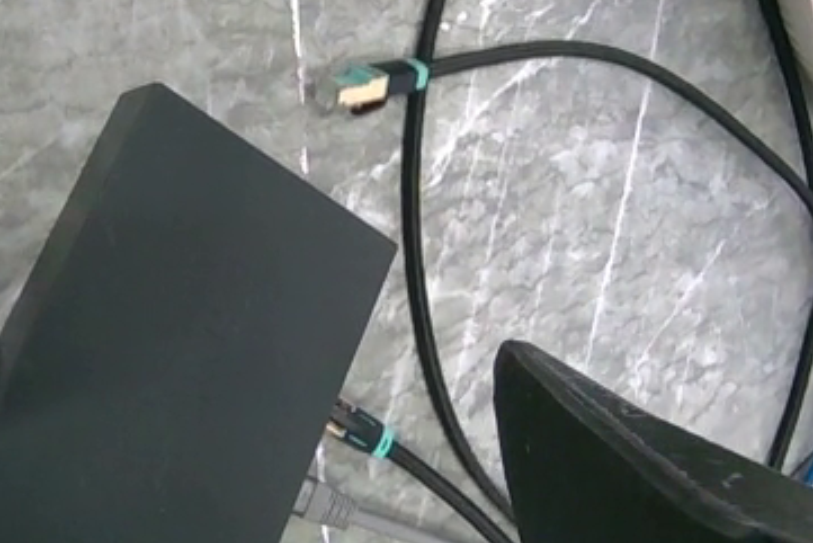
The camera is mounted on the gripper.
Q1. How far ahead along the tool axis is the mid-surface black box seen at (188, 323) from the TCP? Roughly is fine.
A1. 6 cm

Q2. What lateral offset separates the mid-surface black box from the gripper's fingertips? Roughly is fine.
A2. left 2 cm

